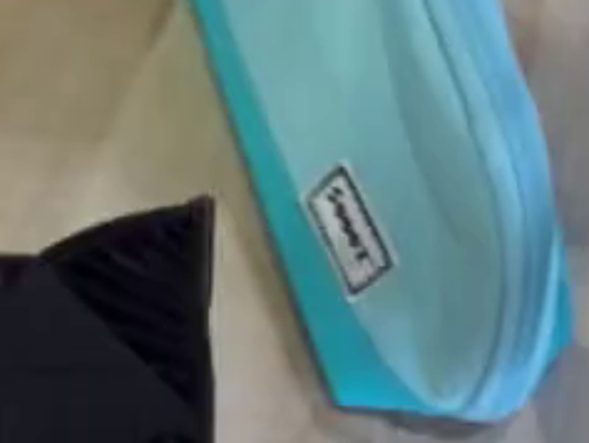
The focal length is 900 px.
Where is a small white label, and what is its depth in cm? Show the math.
Location: (336, 202)
Opposite edges: (324, 178), (375, 283)
Span in the image = √((375 - 324)² + (283 - 178)²) = 117 px
Actual span ≈ 3.2 cm
Depth = focal length · actual span / span in the image = 900 · 3.2 / 117 = 24.6 cm
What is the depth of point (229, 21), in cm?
29.6
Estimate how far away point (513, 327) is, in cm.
21.1
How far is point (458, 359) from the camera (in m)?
0.220
